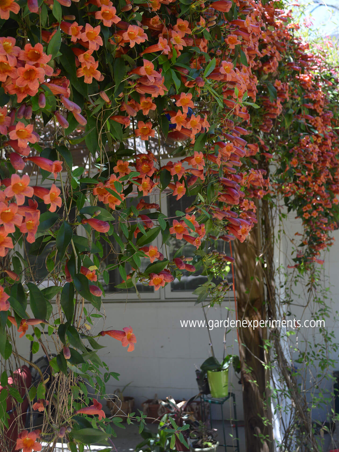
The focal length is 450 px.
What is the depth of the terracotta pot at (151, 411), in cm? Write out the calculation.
Opposite edges: (151, 399), (151, 423)
Physical span: about 24.9 cm
Apparent span = 423 - 399 = 24 px
Depth = focal length * physical span / apparent span = 450 * 24.9 / 24 = 466.9 cm
